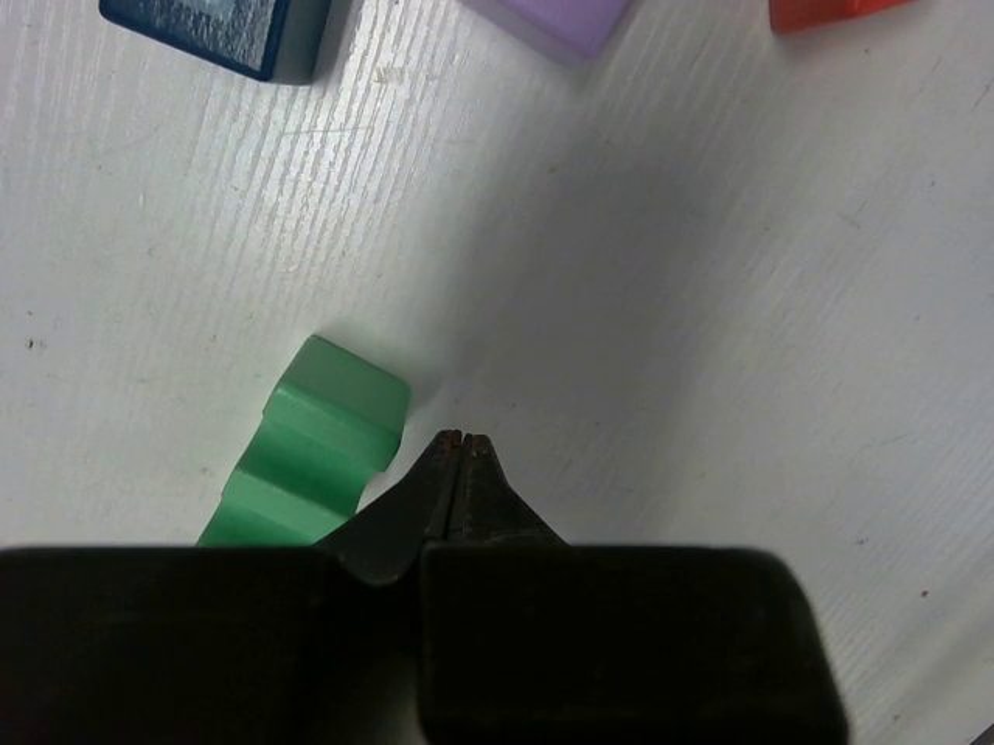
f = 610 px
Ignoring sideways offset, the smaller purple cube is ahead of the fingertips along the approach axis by thirty millimetres.
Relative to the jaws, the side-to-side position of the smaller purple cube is twenty-one millimetres to the right.
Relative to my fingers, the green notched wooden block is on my left.
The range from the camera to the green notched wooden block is one hundred thirty-three millimetres.
